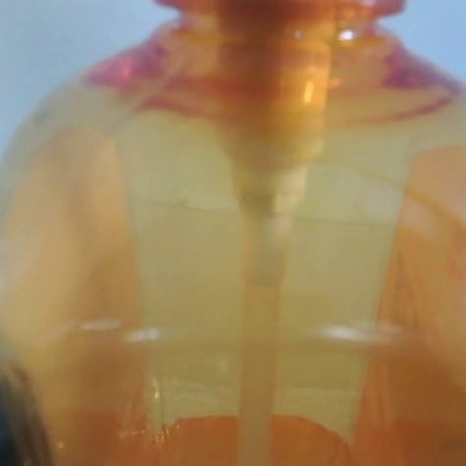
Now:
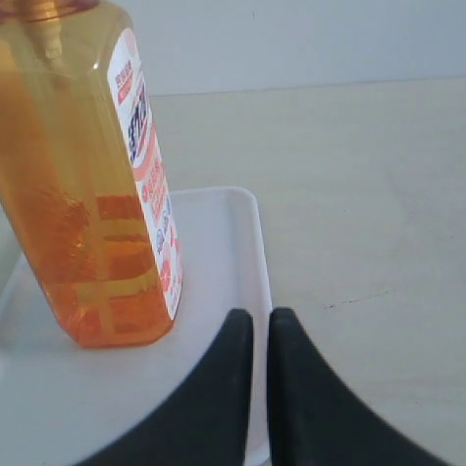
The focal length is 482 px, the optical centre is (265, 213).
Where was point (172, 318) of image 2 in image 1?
out of view
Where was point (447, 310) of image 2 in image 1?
out of view
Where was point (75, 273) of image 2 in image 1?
out of view
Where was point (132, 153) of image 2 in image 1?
out of view
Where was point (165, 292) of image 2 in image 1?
out of view
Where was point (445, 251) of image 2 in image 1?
out of view
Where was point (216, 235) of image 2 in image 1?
out of view
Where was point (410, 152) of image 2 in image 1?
out of view
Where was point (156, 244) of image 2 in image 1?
out of view
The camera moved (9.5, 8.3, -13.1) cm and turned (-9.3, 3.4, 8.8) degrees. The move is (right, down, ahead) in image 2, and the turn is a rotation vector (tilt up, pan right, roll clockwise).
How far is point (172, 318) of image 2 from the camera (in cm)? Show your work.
In image 1: out of view, so can't triangulate
Estimated depth ~ 34.0 cm
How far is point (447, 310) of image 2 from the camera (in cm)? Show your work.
In image 1: out of view, so can't triangulate
Estimated depth ~ 34.6 cm
